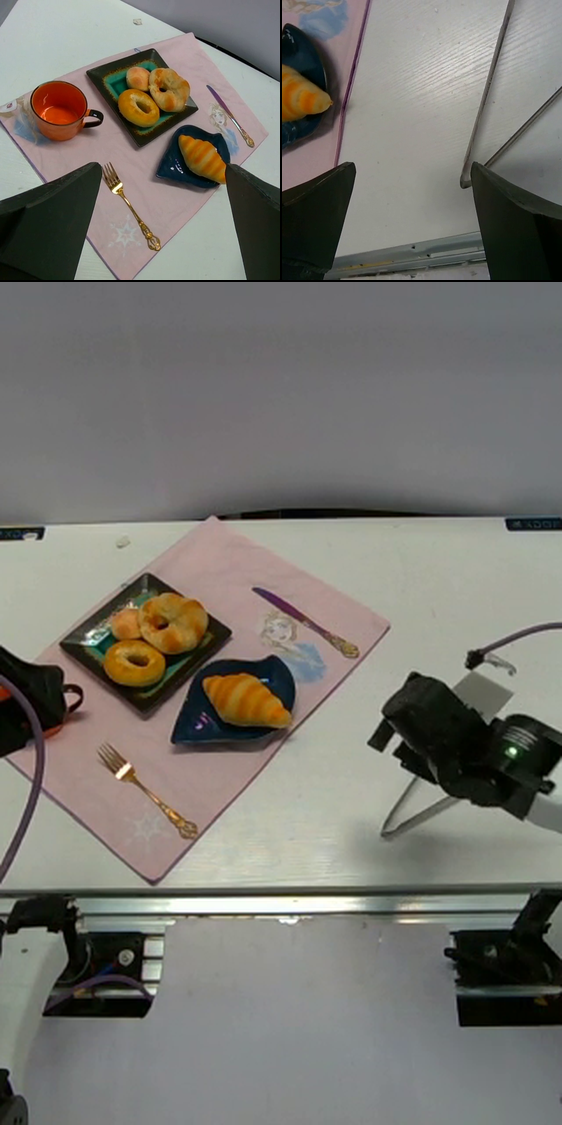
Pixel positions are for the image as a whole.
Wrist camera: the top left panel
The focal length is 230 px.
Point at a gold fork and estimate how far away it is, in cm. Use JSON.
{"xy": [128, 204], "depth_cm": 46.1}
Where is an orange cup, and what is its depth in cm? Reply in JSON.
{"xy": [58, 109], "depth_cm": 45.7}
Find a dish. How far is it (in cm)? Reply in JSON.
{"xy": [173, 168], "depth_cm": 50.7}
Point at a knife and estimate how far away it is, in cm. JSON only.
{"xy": [229, 115], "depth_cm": 67.2}
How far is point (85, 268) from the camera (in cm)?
39.5
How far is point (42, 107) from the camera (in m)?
0.429
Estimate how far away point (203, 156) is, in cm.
50.6
